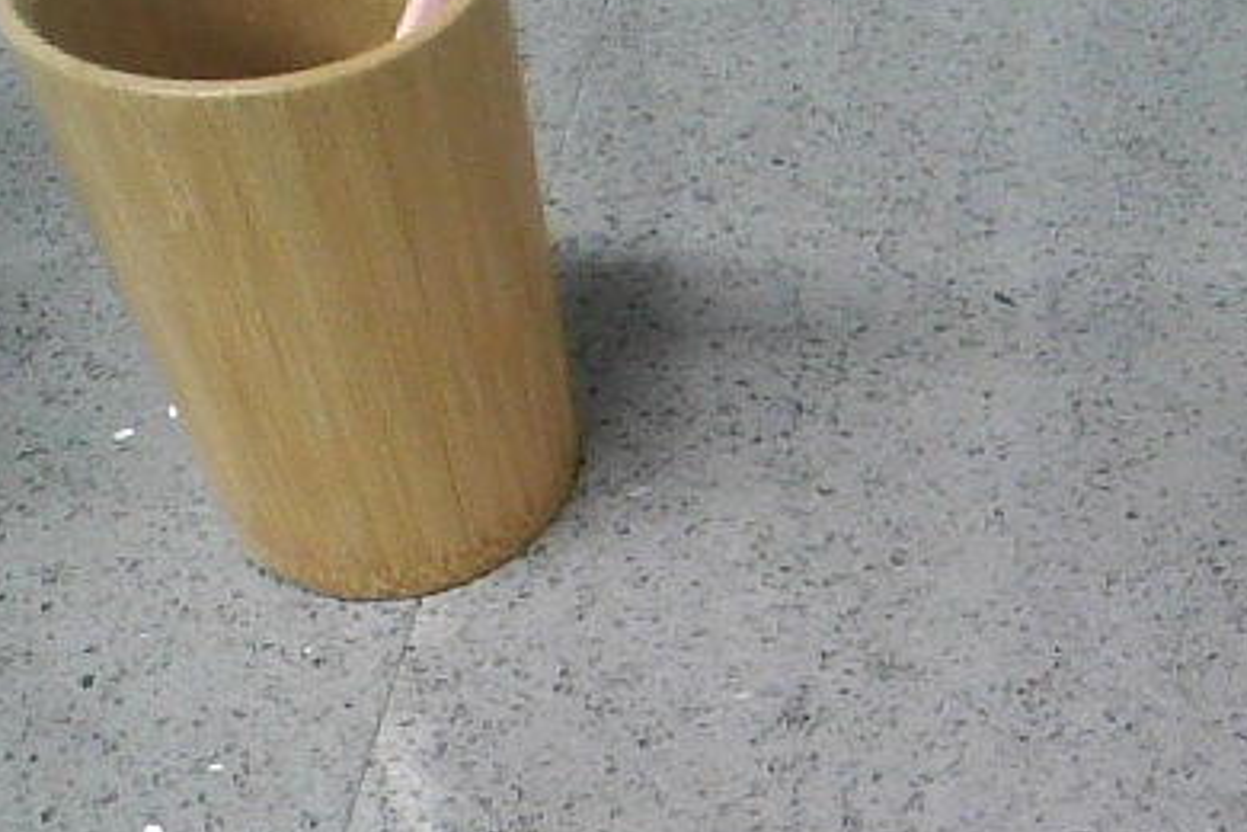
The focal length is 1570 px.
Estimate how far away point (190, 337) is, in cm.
28.1
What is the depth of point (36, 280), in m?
0.400
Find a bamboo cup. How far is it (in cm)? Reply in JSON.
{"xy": [305, 187], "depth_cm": 25.3}
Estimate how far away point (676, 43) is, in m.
0.467
